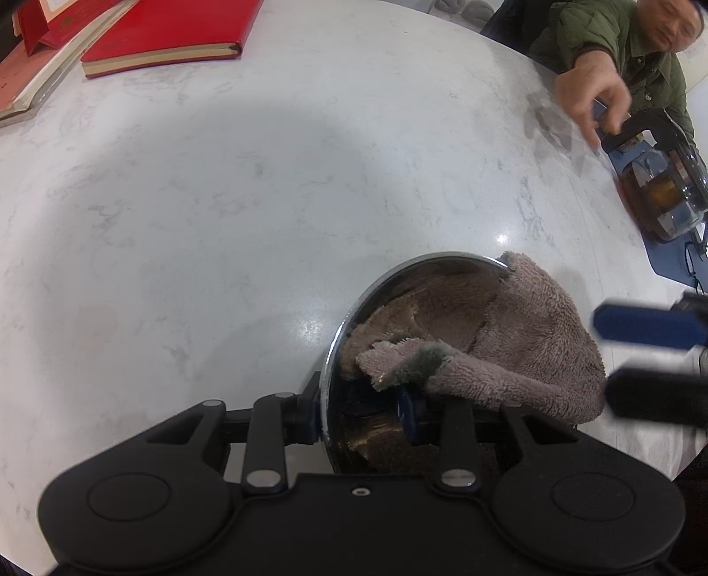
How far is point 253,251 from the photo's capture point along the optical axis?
0.181 metres

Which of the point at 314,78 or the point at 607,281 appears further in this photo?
the point at 607,281

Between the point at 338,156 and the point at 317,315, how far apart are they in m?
0.116

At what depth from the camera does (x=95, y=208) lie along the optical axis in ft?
0.524

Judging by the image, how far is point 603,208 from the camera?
0.989ft

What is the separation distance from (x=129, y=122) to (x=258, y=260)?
0.171 metres

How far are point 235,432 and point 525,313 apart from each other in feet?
0.414

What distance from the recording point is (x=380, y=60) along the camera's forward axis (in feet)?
0.881

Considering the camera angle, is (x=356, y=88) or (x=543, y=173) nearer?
(x=356, y=88)

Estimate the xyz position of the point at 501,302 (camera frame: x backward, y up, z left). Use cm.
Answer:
(-14.2, 0.1, -6.4)

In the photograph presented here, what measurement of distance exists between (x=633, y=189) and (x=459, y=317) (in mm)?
385

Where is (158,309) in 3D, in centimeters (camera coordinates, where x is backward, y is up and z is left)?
(-15.8, -0.3, 11.2)

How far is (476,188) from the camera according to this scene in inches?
9.54

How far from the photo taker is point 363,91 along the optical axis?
0.246 meters

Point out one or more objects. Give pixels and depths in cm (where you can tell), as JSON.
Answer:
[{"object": "fluffy grey-pink cloth", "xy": [531, 336], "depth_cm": 13.3}, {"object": "white marble table", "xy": [265, 199], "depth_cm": 19.3}, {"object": "glass teapot", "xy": [664, 186]}, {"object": "green jacket", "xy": [620, 35]}, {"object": "shiny steel bowl", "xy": [354, 319]}]

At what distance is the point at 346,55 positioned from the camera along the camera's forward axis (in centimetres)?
25.9

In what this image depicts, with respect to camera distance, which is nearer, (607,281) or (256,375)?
(256,375)

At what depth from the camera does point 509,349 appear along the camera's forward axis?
137 mm
